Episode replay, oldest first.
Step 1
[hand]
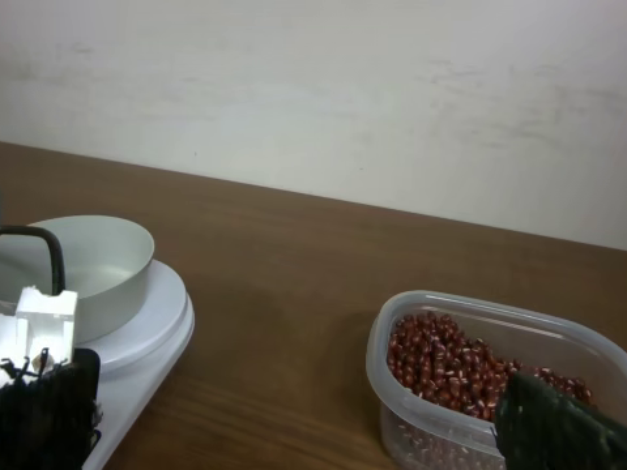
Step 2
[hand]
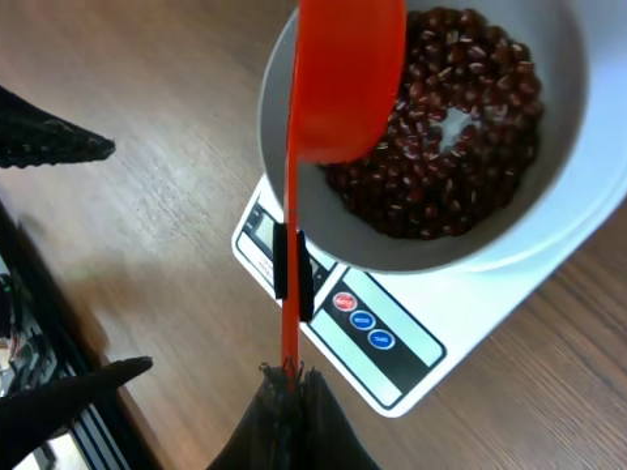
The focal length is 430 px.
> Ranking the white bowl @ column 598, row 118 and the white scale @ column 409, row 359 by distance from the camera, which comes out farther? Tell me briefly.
The white scale.
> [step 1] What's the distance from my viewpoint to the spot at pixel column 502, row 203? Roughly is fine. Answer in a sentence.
It's roughly 23 inches from the lens.
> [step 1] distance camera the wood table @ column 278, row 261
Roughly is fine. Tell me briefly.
Maybe 19 inches.
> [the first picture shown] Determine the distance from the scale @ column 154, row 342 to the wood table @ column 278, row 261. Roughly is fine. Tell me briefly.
Estimated: 8 inches.
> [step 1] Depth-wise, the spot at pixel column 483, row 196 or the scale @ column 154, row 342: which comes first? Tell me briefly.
the scale @ column 154, row 342
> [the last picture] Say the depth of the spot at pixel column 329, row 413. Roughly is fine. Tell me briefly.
3 inches from the camera.
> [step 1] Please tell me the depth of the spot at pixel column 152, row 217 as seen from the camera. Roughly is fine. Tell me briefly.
About 21 inches from the camera.
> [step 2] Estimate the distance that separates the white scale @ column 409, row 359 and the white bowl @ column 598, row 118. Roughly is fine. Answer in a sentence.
I get 5 inches.
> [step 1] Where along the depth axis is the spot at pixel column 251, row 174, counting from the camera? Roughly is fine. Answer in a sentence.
Its depth is about 26 inches.
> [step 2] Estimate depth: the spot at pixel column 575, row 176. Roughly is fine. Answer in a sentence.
I'd say 6 inches.
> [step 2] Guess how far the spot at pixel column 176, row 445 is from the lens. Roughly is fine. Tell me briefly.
Roughly 14 inches from the viewpoint.
